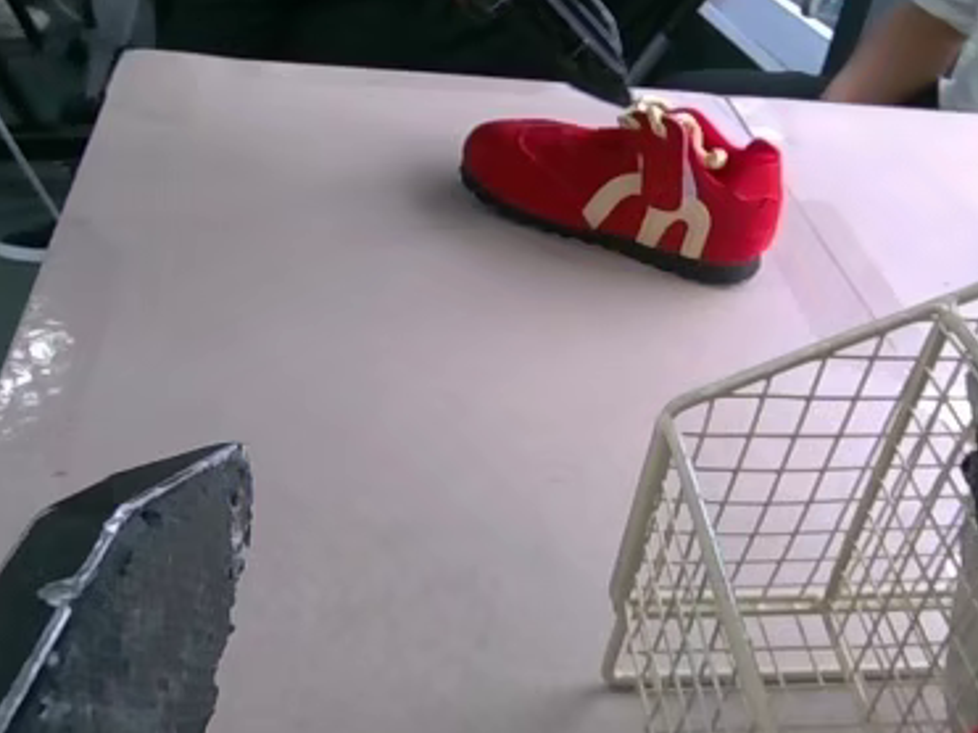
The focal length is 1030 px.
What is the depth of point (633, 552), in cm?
28.7
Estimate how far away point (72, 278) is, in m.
0.443
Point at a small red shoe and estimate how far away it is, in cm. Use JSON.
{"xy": [655, 185], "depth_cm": 48.8}
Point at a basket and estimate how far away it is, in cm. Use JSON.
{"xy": [794, 594], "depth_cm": 33.6}
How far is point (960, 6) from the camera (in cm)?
110.5
